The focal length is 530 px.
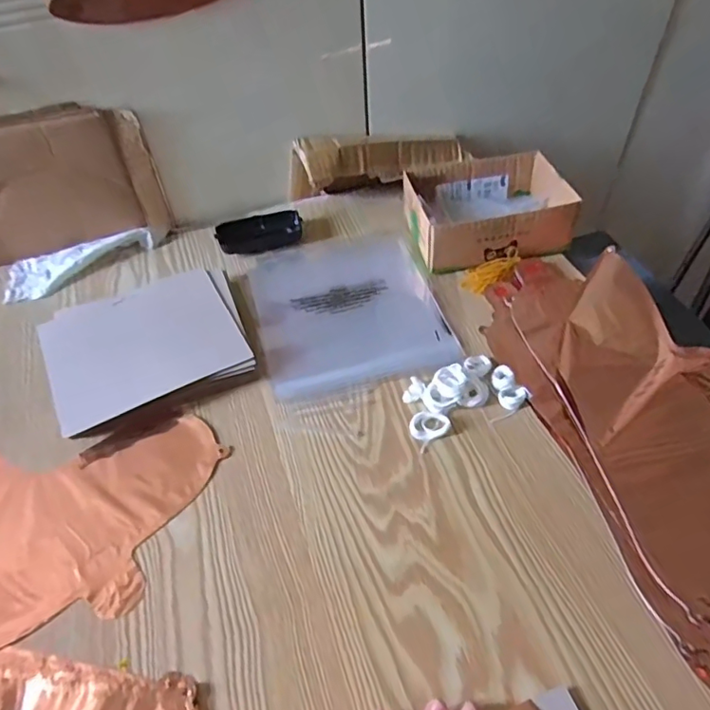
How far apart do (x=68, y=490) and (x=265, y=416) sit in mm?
190

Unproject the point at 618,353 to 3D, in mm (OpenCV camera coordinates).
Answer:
(262, -1, 532)

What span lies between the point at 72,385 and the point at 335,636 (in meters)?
0.36

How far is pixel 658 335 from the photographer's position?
1.765ft

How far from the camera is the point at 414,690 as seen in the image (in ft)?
1.23

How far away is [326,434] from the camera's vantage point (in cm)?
51.8

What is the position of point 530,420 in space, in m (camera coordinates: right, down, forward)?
(0.169, 0.064, 0.515)

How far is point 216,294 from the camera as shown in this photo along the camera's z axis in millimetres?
621

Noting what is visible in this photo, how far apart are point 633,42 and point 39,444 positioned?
3.235ft

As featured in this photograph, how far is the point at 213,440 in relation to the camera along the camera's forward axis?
0.52 meters

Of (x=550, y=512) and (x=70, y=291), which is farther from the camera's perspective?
(x=70, y=291)

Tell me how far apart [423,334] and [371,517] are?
0.22m

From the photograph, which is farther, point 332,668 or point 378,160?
point 378,160

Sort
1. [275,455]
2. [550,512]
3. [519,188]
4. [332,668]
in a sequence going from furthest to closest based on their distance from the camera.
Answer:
1. [519,188]
2. [275,455]
3. [550,512]
4. [332,668]

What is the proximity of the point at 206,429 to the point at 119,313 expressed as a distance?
179 mm

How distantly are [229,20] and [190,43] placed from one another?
0.175 ft

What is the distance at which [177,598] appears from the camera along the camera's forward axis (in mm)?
428

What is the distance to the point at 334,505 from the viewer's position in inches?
18.52

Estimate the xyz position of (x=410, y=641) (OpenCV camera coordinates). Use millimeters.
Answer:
(41, 212, 397)

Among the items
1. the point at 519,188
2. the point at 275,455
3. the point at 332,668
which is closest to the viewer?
the point at 332,668

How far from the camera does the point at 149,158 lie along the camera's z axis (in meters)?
0.68

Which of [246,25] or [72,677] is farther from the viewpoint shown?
[246,25]

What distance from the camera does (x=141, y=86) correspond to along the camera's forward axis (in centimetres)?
63.8
